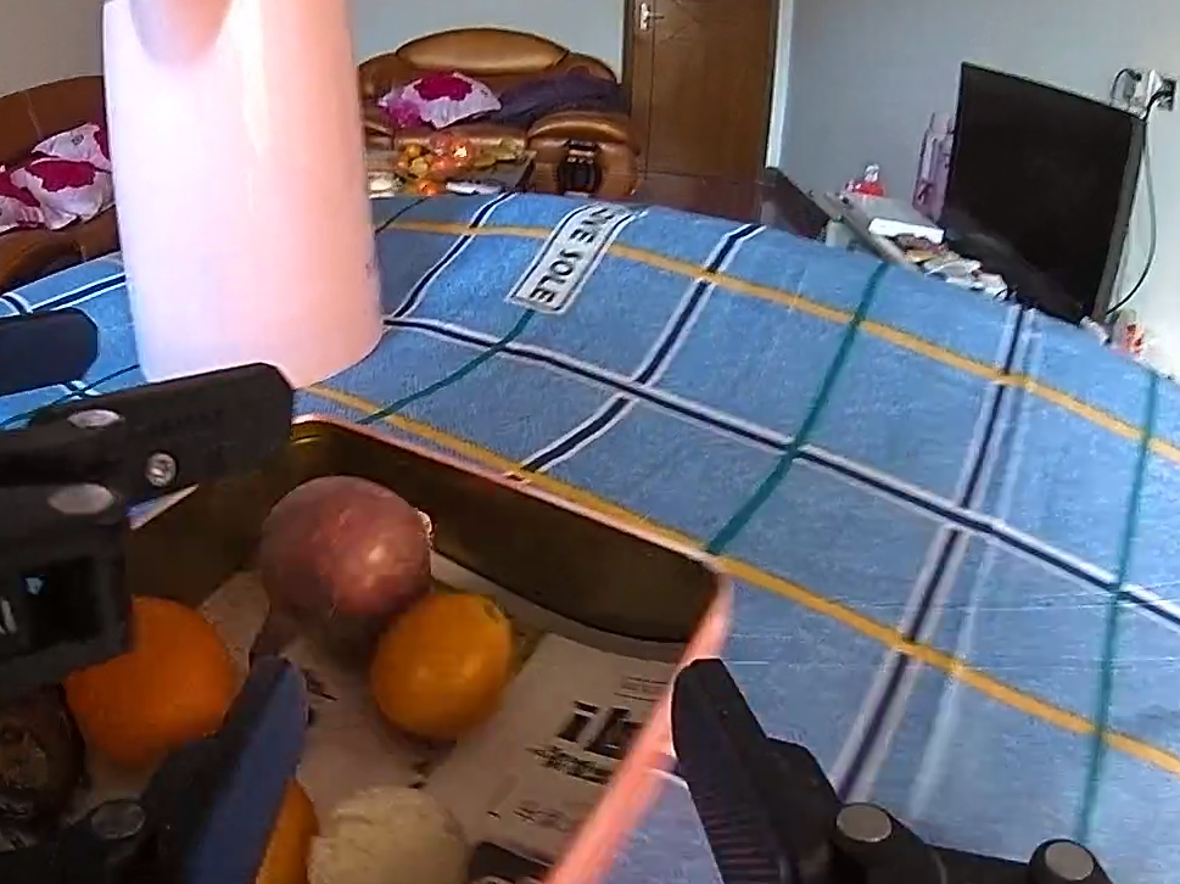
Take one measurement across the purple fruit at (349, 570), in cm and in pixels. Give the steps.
Actual size ≈ 4.5 cm
Edges: (273, 506), (400, 613)
Size in the image = sqrt((400 - 273)^2 + (613 - 506)^2) = 166 px
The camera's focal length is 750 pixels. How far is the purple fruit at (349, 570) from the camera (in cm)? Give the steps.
Distance from the camera = focal length * actual size / size in the image = 750 * 4.5 / 166 = 20.3 cm
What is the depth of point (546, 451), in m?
0.30
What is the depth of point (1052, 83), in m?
1.29
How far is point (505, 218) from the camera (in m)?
0.43
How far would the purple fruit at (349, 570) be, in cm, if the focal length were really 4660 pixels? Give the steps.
Distance from the camera = focal length * actual size / size in the image = 4660 * 4.5 / 166 = 126.3 cm
